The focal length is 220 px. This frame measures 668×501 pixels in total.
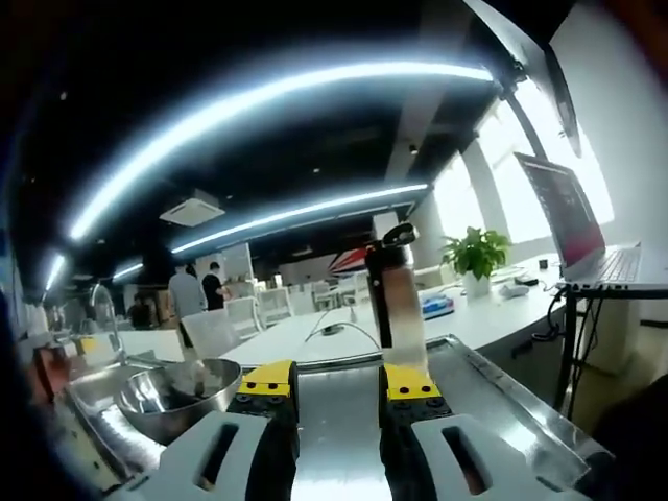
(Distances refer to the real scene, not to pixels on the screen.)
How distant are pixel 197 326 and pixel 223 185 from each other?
2.605 meters

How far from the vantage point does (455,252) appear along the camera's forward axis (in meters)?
1.005

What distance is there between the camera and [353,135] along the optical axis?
9.083 feet

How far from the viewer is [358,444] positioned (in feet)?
0.565

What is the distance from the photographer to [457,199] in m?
3.830

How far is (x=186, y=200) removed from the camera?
2.667m

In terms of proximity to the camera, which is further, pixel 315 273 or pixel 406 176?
pixel 315 273

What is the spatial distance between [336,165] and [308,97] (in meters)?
1.529

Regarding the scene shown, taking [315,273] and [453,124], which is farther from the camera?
[315,273]

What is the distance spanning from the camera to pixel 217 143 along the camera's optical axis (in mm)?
2156

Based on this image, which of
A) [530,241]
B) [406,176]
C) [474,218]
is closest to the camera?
[530,241]

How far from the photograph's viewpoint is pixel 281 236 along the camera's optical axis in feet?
16.834

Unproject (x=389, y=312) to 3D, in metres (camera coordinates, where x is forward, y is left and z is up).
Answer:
(0.300, -0.064, -0.076)

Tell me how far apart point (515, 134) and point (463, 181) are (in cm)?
161.9

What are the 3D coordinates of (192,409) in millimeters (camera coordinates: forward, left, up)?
(128, 137, -136)

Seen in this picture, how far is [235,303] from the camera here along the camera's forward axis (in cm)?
236.1

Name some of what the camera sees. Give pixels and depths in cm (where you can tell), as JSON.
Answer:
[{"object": "drainboard", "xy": [346, 428], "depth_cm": 20.5}, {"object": "plant", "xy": [475, 254], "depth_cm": 86.6}, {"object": "tall bottle", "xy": [397, 303], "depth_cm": 30.2}, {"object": "laptop", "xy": [579, 225]}]

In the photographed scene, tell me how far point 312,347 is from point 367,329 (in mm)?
231
